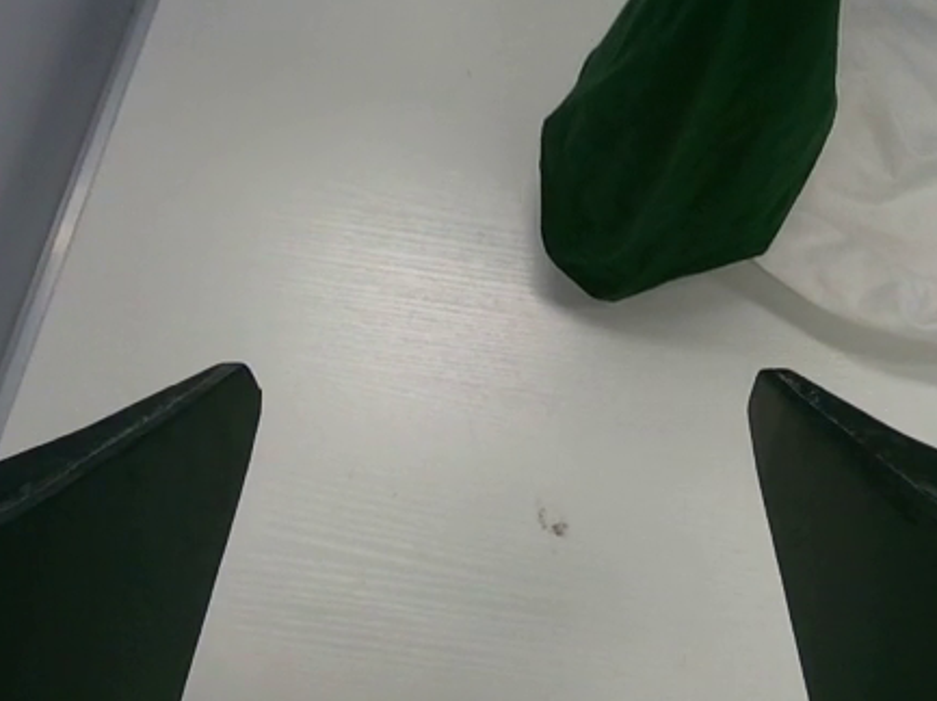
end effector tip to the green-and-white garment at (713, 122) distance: 24.2 cm
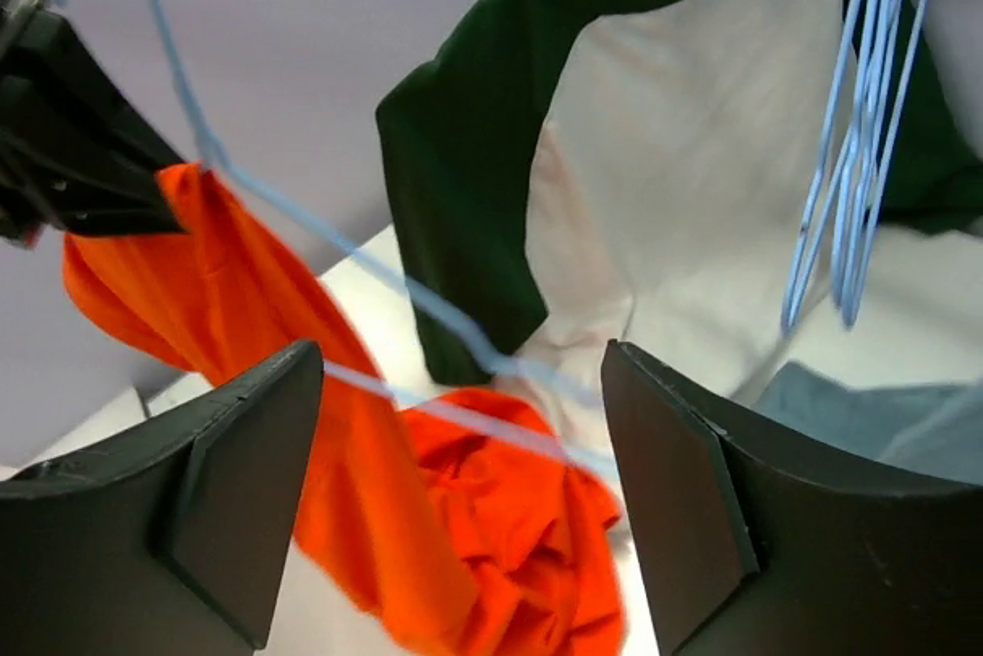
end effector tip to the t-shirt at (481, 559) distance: 33.7 cm
